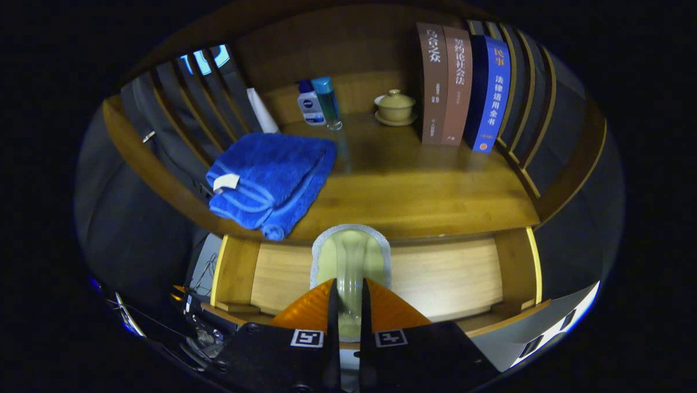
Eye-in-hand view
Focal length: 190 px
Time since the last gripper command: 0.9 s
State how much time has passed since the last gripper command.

0.9 s

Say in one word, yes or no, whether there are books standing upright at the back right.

Yes

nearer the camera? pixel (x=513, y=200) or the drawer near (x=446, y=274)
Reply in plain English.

In the comparison between pixel (x=513, y=200) and the drawer near (x=446, y=274), the closer to the camera is pixel (x=513, y=200).

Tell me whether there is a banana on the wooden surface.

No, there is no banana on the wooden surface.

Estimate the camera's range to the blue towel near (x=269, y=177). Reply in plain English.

Measured from the camera, the blue towel near (x=269, y=177) is 234 millimeters away.

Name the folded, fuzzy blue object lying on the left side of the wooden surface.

a towel

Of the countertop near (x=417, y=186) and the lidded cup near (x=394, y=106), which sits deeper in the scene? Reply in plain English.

For the countertop near (x=417, y=186) versus the lidded cup near (x=394, y=106), the deeper object is the lidded cup.

